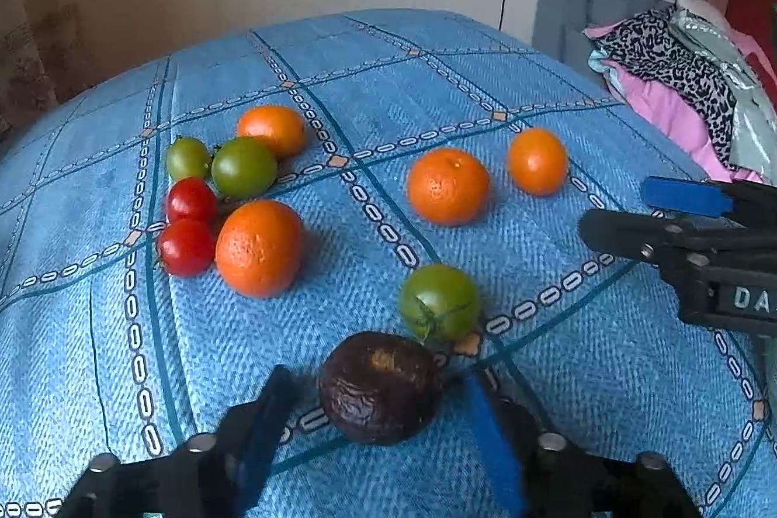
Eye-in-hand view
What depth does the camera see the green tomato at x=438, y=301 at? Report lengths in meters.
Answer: 0.119 m
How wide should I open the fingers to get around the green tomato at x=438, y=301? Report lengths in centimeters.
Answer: 3.0 cm
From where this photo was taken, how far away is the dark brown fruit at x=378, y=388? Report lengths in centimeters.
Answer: 9.8 cm
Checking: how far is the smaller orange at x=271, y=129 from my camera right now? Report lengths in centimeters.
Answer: 18.2 cm
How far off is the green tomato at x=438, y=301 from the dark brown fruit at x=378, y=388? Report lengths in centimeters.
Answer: 3.7 cm
